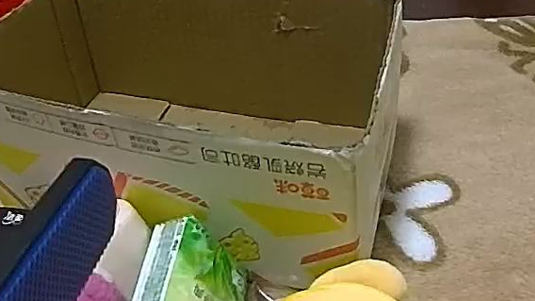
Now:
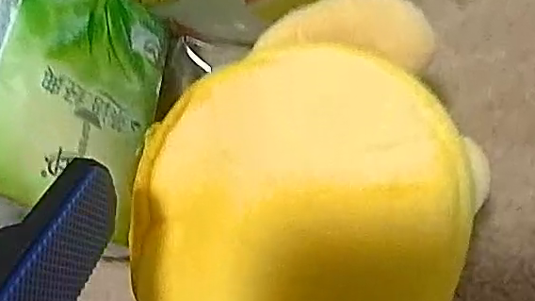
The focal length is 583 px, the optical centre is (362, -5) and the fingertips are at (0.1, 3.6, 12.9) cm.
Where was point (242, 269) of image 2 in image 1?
out of view
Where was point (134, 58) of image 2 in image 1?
[233, 287]
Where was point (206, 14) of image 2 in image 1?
[274, 268]
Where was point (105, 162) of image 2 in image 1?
out of view
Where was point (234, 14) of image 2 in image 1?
[291, 269]
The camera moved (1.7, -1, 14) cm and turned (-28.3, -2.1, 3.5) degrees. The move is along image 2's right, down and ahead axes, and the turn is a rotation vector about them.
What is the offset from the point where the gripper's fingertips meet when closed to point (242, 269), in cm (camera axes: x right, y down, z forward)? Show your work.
Match in image 1: out of view, so can't triangulate
Depth ≈ 10.5 cm
Right of the camera ≈ -2.4 cm
Down from the camera ≈ 5.4 cm
From the fingertips = (right, down, depth) - fingertips = (-2.4, 5.4, 10.5) - (0.1, 3.6, 12.9) = (-2.5, 1.8, -2.4) cm
Is that point where the fingertips would close? maybe
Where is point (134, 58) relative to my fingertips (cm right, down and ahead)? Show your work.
Match in image 1: (233, 287)
Lens distortion: significant, but it mostly cancels in the depth
Without the rotation = (233, 287) rotated by (28.3, 2.1, -3.5) degrees = (276, -17)
Disparity in x = 276 - 134 = 142 px
Pixels from centre = 276 - 362 = -86 px
Depth = (focal length × move right - pixels from centre × move ahead) / disparity = (583 × 1.7 - (-86) × 14) / 142 = (991.1 - (-1204)) / 142 = 2195.1 / 142 = 15.5 cm
Right of the camera ≈ -6.4 cm
Down from the camera ≈ 1.7 cm
From the fingertips = (right, down, depth) - fingertips = (-6.4, 1.7, 15.5) - (0.1, 3.6, 12.9) = (-6.5, -1.9, 2.6) cm
Is that point where the fingertips would close? no
